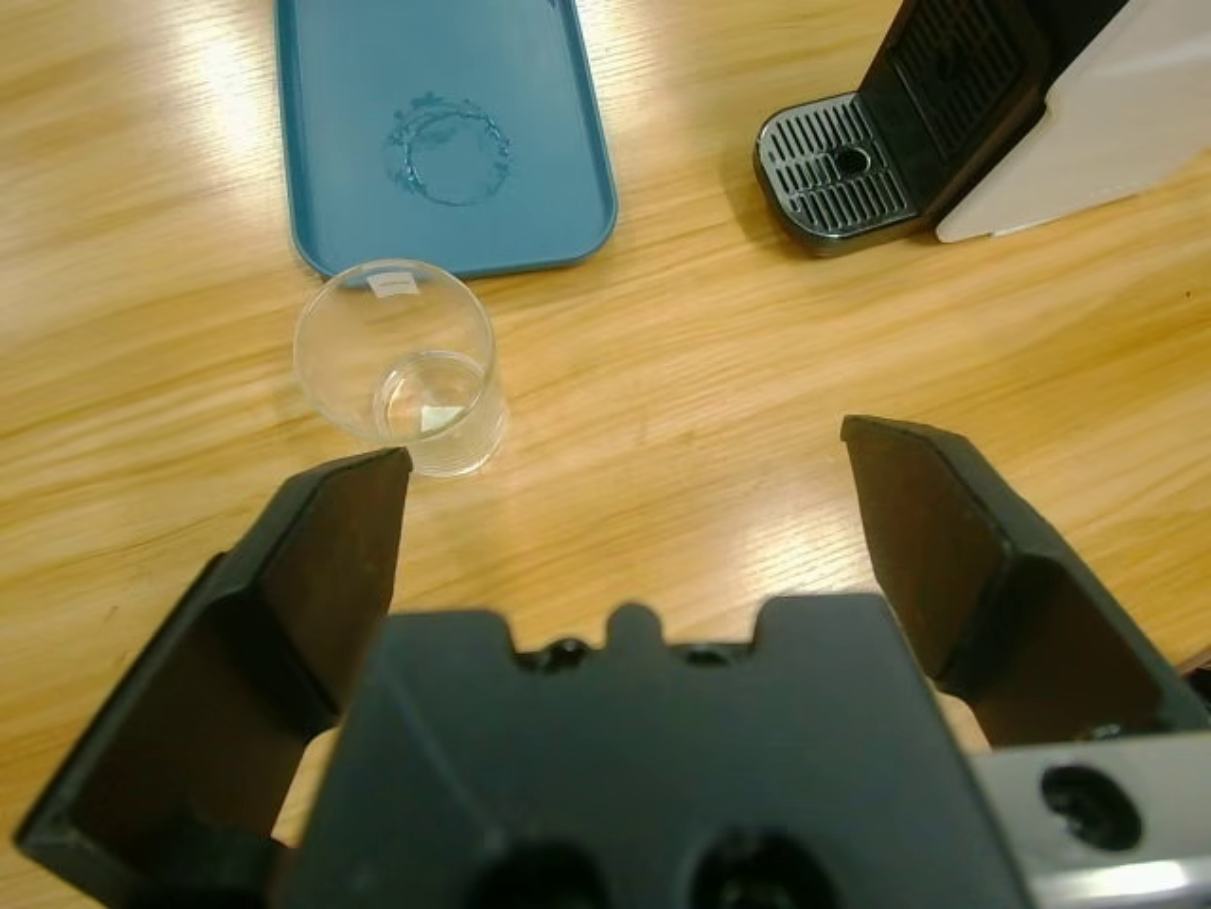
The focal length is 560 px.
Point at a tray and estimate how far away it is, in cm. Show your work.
Pixel: (445, 131)
Endpoints: (284, 138), (602, 138)
Size in pixels = 602 - 284 = 318 px
Physical size ≈ 17.2 cm
Distance = focal length × physical size / size in pixels = 560 × 17.2 / 318 = 30.3 cm
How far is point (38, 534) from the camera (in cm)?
25.9
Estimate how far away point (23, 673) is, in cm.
24.8
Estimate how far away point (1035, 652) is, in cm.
7.4
